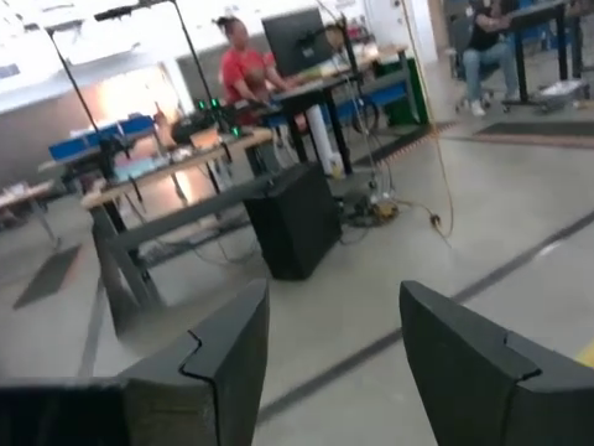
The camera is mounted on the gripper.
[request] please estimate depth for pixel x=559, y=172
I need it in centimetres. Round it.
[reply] It's about 261 centimetres away.
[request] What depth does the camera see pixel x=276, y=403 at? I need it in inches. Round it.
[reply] 62 inches from the camera.
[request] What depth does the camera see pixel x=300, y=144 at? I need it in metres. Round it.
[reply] Its depth is about 3.20 metres.
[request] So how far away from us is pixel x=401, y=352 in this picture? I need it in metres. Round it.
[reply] 1.62 metres or so.
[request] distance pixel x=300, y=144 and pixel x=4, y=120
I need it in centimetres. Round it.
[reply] ~347 centimetres
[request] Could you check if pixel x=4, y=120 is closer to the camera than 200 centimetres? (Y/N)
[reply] N
